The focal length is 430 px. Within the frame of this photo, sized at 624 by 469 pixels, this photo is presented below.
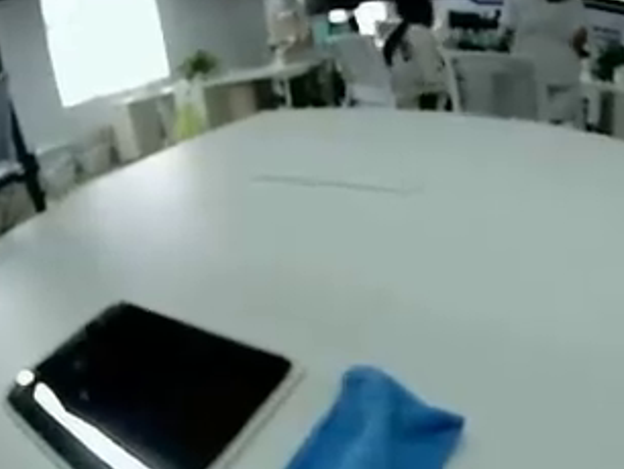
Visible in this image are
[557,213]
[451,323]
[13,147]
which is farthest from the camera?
[13,147]

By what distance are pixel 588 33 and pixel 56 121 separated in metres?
4.983

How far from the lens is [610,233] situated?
0.444 m

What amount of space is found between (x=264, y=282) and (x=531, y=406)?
0.266 m

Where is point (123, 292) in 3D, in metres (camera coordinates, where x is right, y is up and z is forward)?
(-0.204, -0.057, 0.432)

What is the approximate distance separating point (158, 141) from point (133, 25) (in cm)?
171.2

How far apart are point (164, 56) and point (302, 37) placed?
188.3 cm

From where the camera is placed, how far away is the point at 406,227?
1.613 feet

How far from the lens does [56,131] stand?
421.0cm

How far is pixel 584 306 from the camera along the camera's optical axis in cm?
32.4

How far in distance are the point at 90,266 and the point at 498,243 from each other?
1.637 ft

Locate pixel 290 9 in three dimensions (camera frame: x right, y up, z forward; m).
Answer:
(-0.229, 2.741, 4.677)

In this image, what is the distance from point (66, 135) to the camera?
14.178 feet

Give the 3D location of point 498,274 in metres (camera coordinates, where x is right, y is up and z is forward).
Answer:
(0.178, -0.032, 0.384)

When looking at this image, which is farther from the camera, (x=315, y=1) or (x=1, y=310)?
(x=315, y=1)

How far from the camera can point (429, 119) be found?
3.481ft

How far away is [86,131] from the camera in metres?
4.507

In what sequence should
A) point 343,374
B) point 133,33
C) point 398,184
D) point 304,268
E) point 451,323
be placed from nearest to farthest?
1. point 343,374
2. point 451,323
3. point 304,268
4. point 398,184
5. point 133,33

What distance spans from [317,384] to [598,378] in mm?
208

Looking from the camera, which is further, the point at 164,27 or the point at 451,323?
the point at 164,27

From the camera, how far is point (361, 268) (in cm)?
41.7

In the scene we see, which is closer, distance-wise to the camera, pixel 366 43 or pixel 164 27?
pixel 366 43

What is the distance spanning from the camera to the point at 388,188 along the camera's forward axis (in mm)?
616
